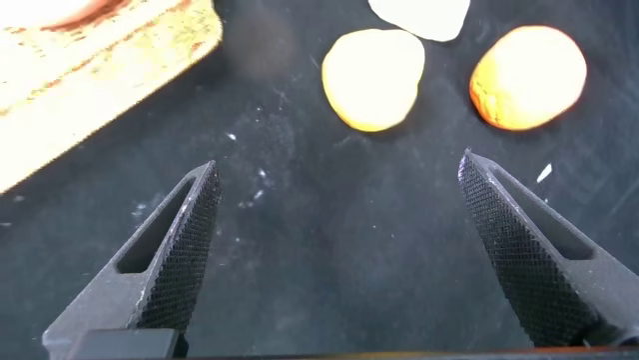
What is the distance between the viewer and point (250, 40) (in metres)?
0.268

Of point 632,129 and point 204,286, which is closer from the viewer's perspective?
point 204,286

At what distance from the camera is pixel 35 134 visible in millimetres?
196

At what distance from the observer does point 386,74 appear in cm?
22.8

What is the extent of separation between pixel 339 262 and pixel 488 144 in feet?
0.538

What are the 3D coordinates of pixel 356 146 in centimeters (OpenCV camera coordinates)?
(3.5, -2.5, 25.7)

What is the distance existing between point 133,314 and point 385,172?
21.4 cm

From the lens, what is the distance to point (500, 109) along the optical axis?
0.246 m

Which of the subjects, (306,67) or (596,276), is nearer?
(596,276)

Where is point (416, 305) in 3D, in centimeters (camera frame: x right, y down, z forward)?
(7.4, 9.1, 23.1)

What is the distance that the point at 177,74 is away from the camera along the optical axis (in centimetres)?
25.0

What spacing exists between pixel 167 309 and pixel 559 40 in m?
0.292

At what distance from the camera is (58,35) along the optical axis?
0.239 meters

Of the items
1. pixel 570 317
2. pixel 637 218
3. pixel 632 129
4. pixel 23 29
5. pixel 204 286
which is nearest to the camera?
pixel 570 317

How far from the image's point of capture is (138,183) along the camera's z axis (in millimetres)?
226

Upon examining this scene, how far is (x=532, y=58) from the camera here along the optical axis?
0.748ft

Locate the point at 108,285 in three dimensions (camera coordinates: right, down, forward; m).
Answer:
(-0.045, 0.023, 0.070)

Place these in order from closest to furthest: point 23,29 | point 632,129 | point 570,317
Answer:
point 570,317
point 23,29
point 632,129

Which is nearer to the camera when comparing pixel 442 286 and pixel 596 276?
pixel 596 276

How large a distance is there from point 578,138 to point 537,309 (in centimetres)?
28.7

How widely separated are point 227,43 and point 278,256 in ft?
0.575

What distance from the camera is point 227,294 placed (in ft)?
0.709

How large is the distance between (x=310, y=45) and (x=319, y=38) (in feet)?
0.037
